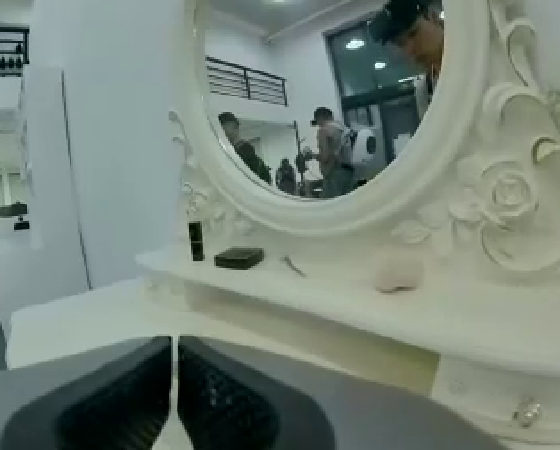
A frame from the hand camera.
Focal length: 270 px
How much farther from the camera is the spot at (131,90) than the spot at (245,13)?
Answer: Something like 10.3 in.
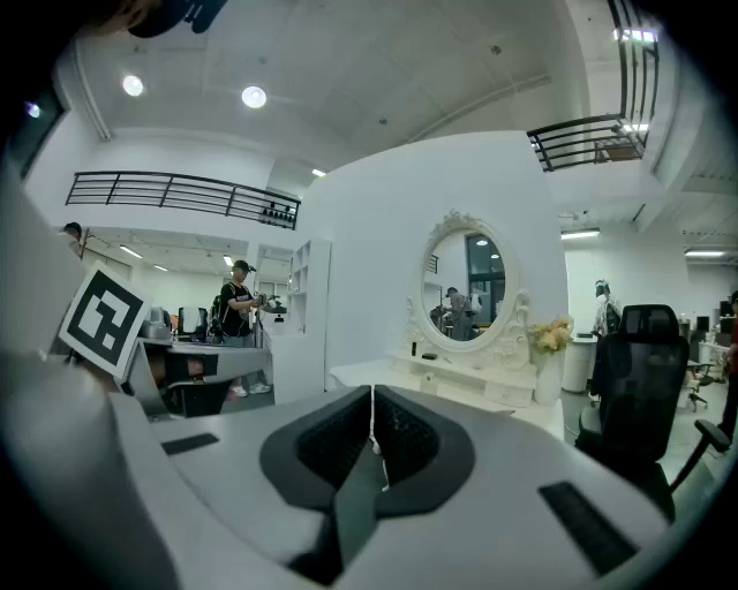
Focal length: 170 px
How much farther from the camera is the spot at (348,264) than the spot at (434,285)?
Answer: Something like 29.7 in.
